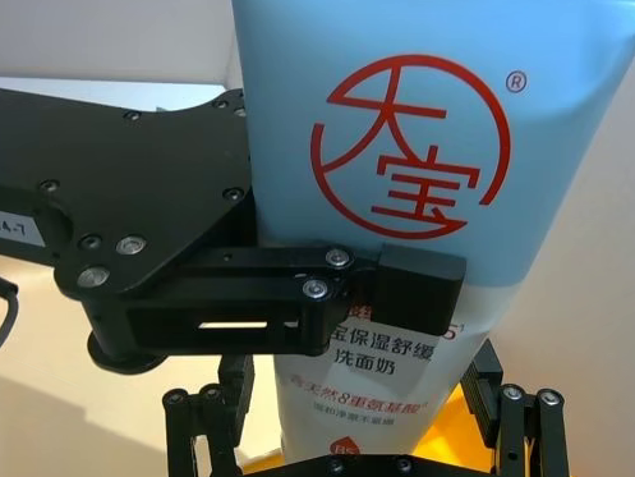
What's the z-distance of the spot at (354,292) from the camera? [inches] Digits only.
4.2
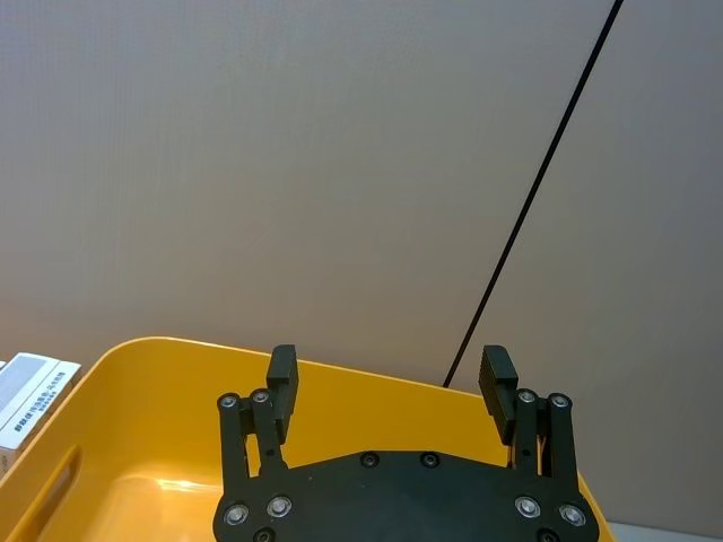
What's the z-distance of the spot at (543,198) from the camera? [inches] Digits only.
10.0
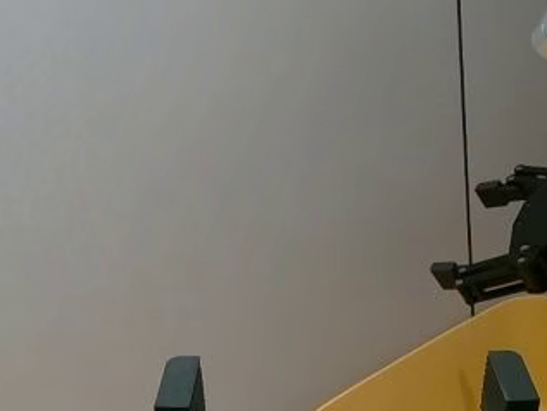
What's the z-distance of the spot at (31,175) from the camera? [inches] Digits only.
12.9
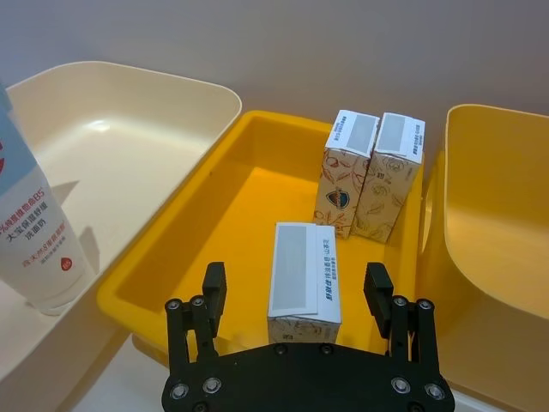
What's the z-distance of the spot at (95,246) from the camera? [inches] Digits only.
12.2
